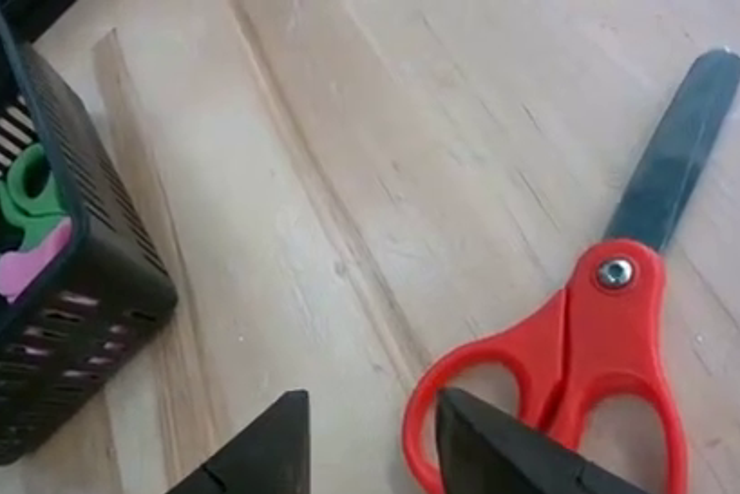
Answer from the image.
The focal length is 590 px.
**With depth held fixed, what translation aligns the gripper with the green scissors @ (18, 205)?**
13.1 centimeters left, then 1.9 centimeters up

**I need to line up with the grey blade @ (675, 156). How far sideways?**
6.3 centimeters right

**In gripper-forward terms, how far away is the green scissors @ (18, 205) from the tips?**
13.3 centimeters

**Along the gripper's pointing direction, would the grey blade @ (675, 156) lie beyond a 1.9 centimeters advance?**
Yep

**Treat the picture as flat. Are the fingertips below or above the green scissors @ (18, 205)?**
Below

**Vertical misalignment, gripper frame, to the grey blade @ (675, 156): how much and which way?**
4.5 centimeters up

